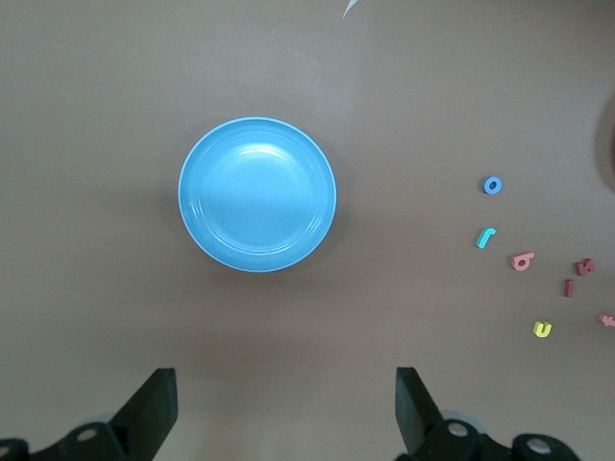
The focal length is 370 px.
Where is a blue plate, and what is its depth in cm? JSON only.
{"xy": [257, 192], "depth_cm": 48.4}
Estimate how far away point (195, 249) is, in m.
0.501
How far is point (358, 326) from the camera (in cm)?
55.8
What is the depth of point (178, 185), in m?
0.450
